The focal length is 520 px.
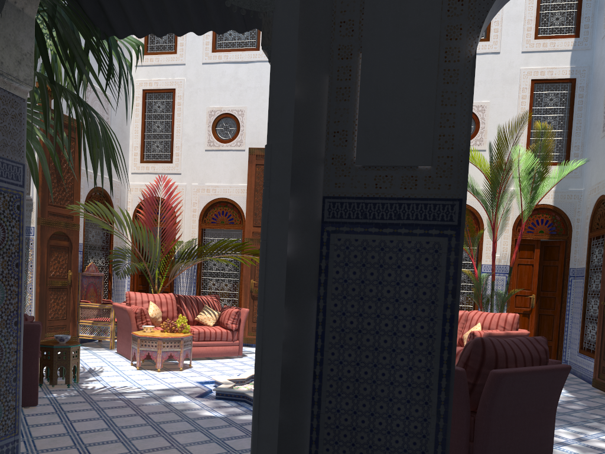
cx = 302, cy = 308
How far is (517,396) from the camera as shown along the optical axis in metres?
2.39

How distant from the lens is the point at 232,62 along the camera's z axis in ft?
21.8

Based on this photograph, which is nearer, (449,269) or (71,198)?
(449,269)

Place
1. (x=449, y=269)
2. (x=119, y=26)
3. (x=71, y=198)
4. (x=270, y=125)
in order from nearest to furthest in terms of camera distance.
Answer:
(x=270, y=125) → (x=449, y=269) → (x=119, y=26) → (x=71, y=198)

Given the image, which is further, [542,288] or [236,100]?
[236,100]

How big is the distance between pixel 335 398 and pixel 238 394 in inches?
82.8

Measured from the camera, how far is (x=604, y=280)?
4697mm

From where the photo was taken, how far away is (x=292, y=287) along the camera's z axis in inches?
73.7

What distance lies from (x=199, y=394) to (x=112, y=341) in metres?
2.47

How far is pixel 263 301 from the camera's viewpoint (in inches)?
62.4

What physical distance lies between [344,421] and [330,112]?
3.56 ft

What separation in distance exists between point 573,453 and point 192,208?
5349mm

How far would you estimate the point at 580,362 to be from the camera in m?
5.56

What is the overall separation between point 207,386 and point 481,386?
2.51 m

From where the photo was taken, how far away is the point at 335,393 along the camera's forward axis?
1.84m

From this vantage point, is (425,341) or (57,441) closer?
(425,341)

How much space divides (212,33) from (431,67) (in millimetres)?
5877

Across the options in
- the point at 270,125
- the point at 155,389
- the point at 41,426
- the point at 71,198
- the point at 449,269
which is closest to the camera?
the point at 270,125

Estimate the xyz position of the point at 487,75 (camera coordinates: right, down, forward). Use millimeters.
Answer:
(2153, -2712, 6016)

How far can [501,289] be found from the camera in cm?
608

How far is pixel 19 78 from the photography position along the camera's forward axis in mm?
1962

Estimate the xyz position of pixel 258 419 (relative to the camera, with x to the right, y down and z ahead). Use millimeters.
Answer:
(-137, 343, 1607)

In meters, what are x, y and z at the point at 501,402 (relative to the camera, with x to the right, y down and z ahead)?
(0.90, 0.42, 2.33)
